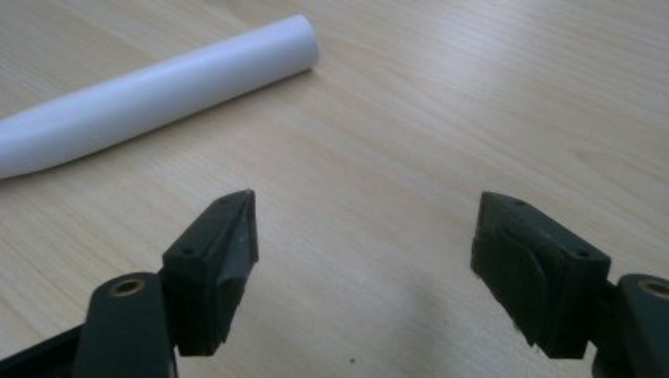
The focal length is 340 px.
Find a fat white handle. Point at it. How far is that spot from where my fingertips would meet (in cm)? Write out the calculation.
Where the fingertips would meet: at (361, 208), depth: about 11.2 cm
Fat white handle: at (103, 114), depth: about 14.2 cm
Ahead = object depth - fingertip depth = 14.2 - 11.2 = 3.0 cm
Right of the fingertips: about -10.5 cm
Down from the fingertips: about -3.8 cm
Straight-line distance = sqrt(ahead^2 + right^2 + down^2) = sqrt(3.0^2 + (-10.5)^2 + (-3.8)^2) = 11.6 cm
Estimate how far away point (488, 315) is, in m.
0.124
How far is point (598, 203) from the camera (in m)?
0.150
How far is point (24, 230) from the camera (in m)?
0.134
